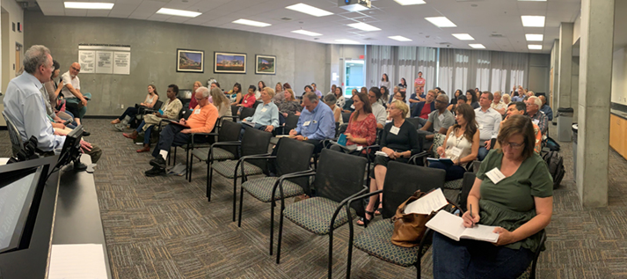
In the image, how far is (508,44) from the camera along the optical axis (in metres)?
14.9

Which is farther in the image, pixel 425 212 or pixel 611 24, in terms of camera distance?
pixel 611 24

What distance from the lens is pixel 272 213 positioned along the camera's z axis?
283 cm

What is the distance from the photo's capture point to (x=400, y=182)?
2.67m

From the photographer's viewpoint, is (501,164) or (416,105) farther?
(416,105)

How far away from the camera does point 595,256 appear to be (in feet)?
10.4

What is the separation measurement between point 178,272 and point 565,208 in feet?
13.2

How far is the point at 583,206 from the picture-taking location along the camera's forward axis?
14.4 ft

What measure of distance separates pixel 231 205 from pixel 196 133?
1296 millimetres

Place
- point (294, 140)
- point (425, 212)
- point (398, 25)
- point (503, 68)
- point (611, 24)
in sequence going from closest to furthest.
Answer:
point (425, 212) → point (294, 140) → point (611, 24) → point (398, 25) → point (503, 68)

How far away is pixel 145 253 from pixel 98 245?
1.77m

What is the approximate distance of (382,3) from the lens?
323 inches

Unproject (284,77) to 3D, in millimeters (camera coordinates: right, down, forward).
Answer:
(-1128, -2418, 14996)

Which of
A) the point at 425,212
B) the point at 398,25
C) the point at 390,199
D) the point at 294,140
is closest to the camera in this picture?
the point at 425,212

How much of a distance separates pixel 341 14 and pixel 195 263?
7957mm

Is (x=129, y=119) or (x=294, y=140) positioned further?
(x=129, y=119)

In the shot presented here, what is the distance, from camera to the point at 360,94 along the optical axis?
4.33m

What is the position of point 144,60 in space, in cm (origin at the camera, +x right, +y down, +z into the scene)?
(-508, -238, 1152)

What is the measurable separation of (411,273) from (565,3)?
713cm

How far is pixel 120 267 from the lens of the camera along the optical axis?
8.92 ft

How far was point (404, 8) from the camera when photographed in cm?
858

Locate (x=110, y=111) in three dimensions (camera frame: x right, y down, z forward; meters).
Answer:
(-5.99, -0.83, 11.27)

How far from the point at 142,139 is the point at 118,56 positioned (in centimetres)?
521
